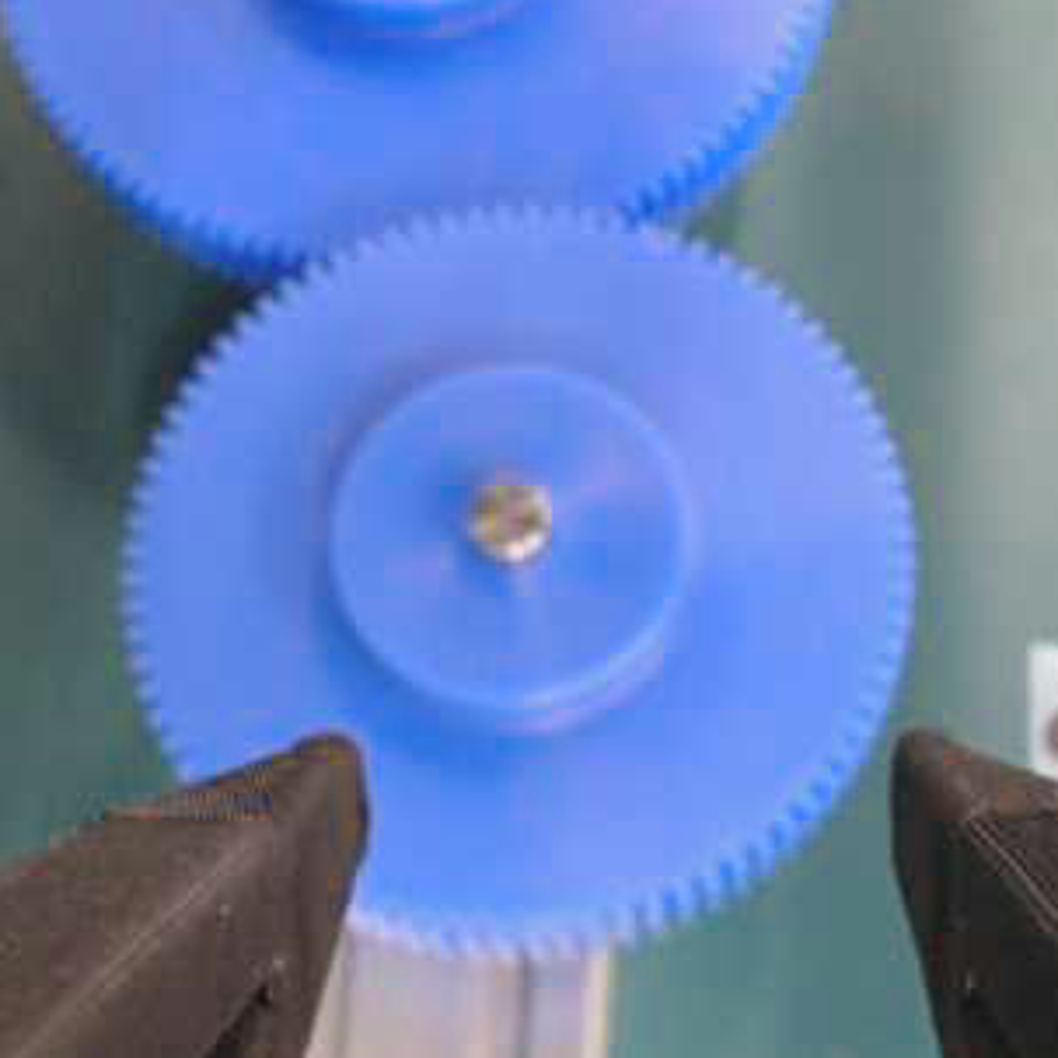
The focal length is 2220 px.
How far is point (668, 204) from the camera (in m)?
0.382
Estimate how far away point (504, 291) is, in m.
0.351
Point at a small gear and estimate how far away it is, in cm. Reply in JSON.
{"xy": [529, 508], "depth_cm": 32.6}
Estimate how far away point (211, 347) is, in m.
0.424
